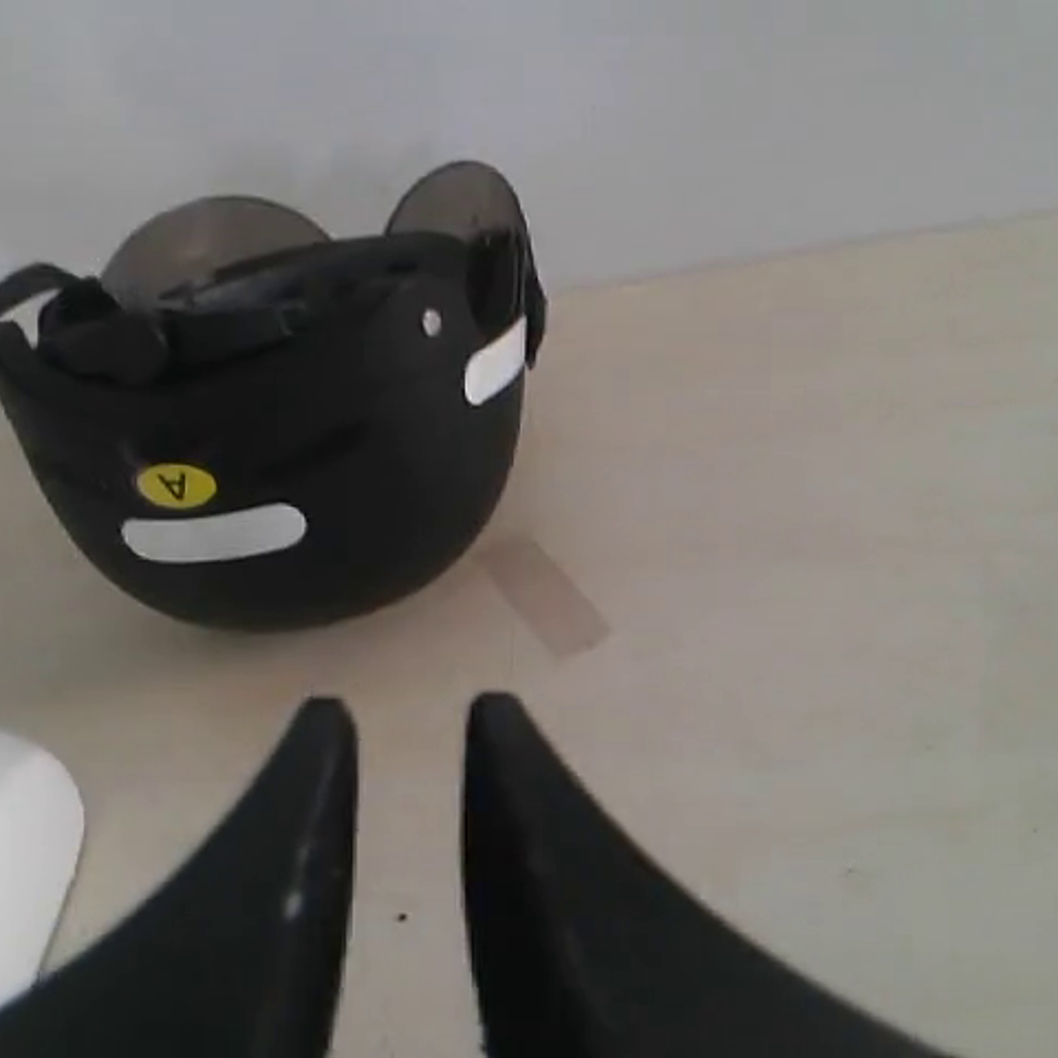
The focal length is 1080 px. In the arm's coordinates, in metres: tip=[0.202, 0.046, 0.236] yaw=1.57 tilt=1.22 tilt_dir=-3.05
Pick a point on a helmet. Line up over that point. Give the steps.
Helmet: at (276, 472)
Going straight down, the gripper lands: below the picture
Gap right in the picture ≈ -0.074 m
Gap up in the picture ≈ 0.205 m
Picture right, in the arm's axes = (cos(yaw), sin(yaw)) = (cos(1.57), sin(1.57)) = (0.001, 1.000)
Picture up, in the arm's axes = (-sin(yaw), cos(yaw)) = (-1.000, 0.001)
Move = gap right × picture right + gap up × picture up = -0.074 × (0.001, 1.000) + 0.205 × (-1.000, 0.001) = (-0.205, -0.074) m
Target = tip + move = (0.202, 0.046) + (-0.205, -0.074) = (-0.003, -0.028) m
Distance to move = √((-0.205)² + (-0.074)²) = 0.218 m
Lined up already (within 0.02 m)? 0.218 ≥ 0.02, so no
